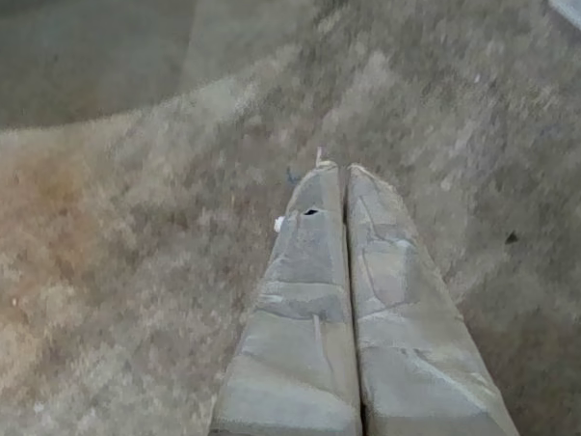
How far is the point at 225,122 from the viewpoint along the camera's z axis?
2.187 ft

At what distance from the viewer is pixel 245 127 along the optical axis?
0.667 m

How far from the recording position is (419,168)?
2.202 feet

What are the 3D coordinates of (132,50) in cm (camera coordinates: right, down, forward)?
(-17.2, -18.1, 67.5)

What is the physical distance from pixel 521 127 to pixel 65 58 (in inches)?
19.80

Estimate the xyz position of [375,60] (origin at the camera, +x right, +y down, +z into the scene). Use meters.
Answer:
(0.093, -0.173, 0.689)

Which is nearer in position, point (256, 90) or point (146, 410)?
point (146, 410)

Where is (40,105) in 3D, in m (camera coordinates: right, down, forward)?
(-0.266, -0.119, 0.657)

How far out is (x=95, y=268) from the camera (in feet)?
2.072

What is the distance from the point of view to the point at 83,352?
0.617 meters

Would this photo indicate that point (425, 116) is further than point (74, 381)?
Yes

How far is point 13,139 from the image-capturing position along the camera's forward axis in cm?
65.0

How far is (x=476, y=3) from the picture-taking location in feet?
2.327

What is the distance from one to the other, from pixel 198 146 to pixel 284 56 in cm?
13.8

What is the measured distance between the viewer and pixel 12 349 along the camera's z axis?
0.613 m

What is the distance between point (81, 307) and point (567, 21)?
2.032 ft

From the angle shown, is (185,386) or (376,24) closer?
(185,386)

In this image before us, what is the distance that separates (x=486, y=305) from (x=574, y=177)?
17.3 cm

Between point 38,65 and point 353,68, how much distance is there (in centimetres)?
34.1

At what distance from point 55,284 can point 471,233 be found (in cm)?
43.4

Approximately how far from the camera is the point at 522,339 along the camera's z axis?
64.6 cm
